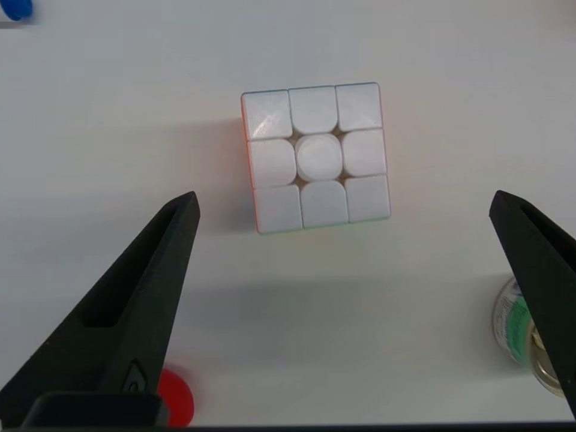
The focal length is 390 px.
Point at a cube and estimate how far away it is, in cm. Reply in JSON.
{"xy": [324, 197], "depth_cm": 15.8}
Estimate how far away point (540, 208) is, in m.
0.235
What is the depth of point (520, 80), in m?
0.227
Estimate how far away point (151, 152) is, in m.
0.199
